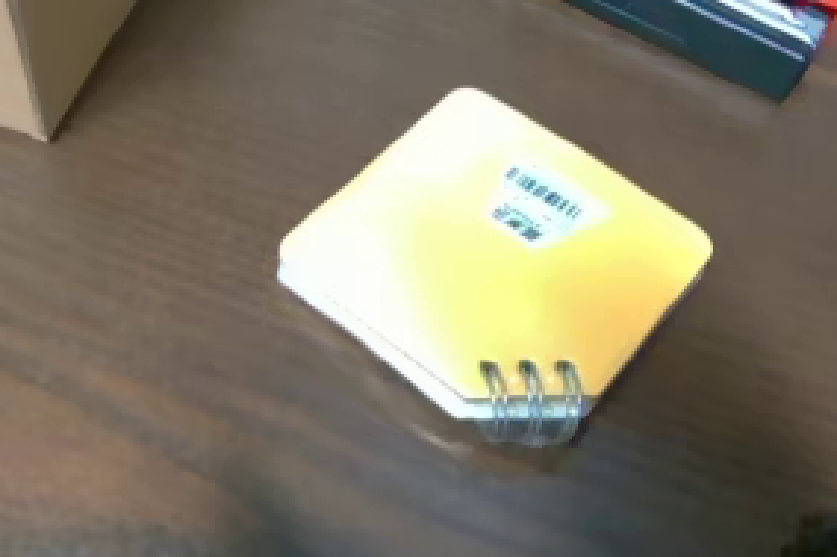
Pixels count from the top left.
(1) width of the barcode label at (540, 207)?
Solution: 2.2cm
(2) Give the depth of the barcode label at (540, 207) relative to the camera.
(A) 12.1cm (B) 23.8cm
Solution: B
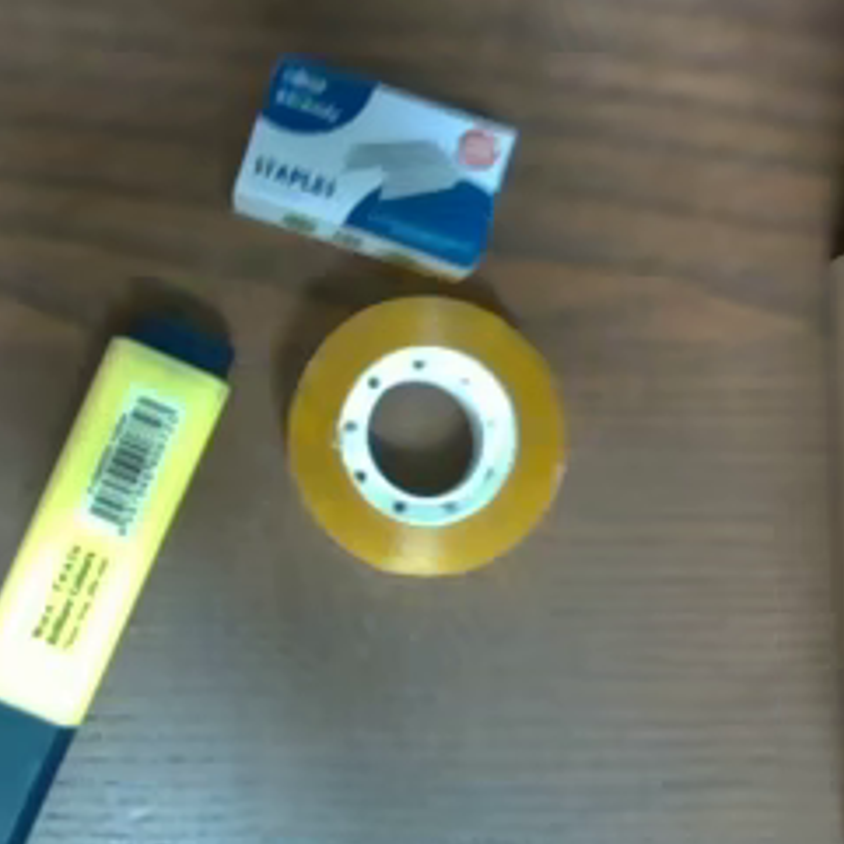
(3) width of the yellow roll at (439, 341)?
(A) 8.5cm (B) 5.5cm (C) 13.1cm (D) 20.4cm
Solution: B
(4) Give the depth of the barcode label at (152, 418) relative to the camera.
(A) 6.0cm (B) 11.6cm (C) 3.1cm (D) 22.6cm
Solution: D
